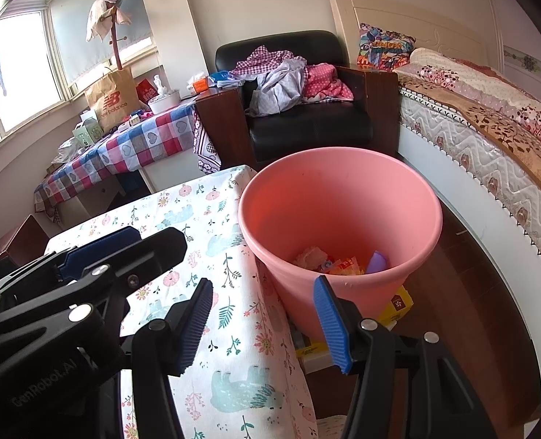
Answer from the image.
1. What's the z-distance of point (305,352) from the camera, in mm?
341 mm.
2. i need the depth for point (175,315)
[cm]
7.9 cm.
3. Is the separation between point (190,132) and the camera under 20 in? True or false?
False.
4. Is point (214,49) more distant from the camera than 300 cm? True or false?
False.
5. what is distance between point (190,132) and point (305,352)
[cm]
93.1 cm.
